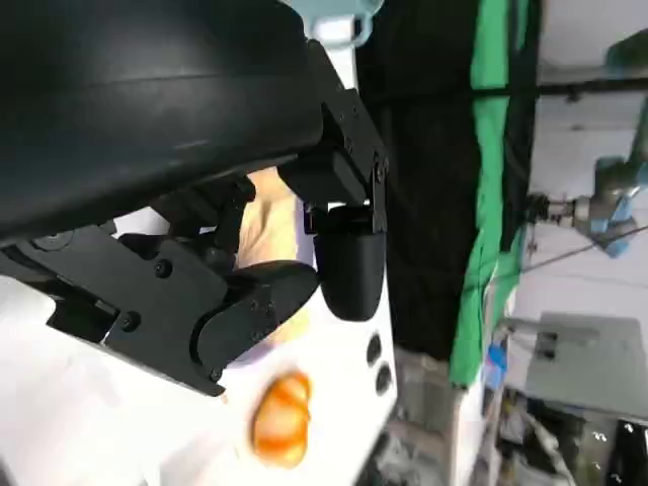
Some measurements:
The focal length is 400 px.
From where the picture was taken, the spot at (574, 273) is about 1724 millimetres away.
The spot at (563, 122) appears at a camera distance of 1598 millimetres.
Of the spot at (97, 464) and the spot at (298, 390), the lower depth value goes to the spot at (97, 464).
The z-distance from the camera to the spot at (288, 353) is 478 millimetres.
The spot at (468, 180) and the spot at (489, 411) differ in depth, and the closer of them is the spot at (468, 180).
